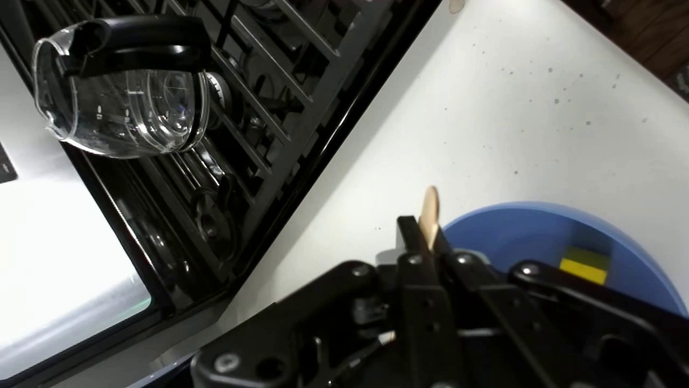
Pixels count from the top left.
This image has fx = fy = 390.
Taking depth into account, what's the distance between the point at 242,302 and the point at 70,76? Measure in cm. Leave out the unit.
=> 37.4
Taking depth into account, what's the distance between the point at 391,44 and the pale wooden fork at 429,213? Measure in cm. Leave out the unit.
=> 22.4
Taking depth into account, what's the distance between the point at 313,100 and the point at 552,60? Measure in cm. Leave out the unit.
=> 20.3
